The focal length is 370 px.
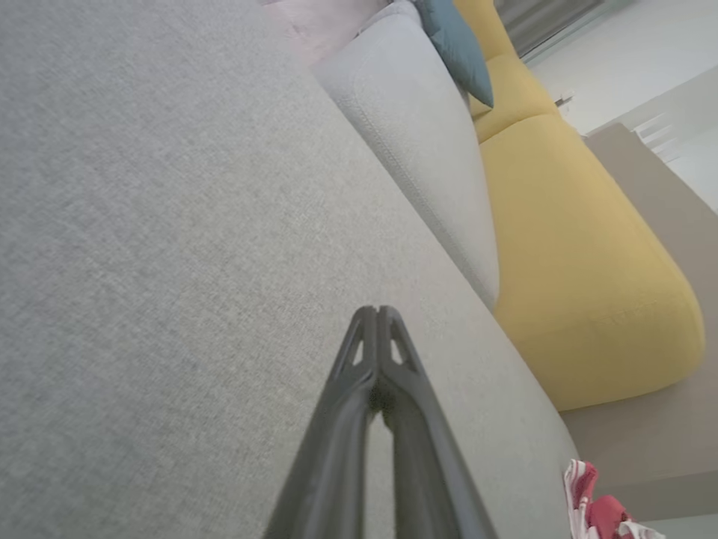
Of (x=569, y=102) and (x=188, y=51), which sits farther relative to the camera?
(x=569, y=102)

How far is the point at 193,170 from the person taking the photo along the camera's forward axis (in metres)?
0.19

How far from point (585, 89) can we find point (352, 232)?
236.8 cm

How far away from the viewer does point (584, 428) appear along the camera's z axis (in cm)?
82.3

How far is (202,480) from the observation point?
0.458ft

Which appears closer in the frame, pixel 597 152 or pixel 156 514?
pixel 156 514

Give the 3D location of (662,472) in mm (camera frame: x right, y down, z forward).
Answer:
(619, 415, 677)

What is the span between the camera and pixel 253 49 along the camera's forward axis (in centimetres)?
29.8

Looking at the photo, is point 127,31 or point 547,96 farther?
point 547,96

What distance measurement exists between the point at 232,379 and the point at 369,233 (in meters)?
0.18

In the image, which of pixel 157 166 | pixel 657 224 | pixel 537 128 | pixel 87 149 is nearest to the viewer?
pixel 87 149

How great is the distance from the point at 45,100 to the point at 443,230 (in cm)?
58.4

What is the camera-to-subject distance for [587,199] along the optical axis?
3.030ft

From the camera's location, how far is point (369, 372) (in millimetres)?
77

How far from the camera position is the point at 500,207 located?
44.26 inches

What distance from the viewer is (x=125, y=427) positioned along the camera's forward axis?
0.13 metres

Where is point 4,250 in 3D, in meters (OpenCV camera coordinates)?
(-0.117, -0.006, 0.121)

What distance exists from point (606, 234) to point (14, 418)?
0.97m

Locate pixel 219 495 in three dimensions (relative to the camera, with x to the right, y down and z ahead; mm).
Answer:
(-56, 90, 142)

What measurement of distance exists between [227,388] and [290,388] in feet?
0.11

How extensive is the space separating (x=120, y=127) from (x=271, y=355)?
126 mm

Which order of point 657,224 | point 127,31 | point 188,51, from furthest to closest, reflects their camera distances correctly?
1. point 657,224
2. point 188,51
3. point 127,31

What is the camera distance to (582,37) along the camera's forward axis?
257.7 centimetres
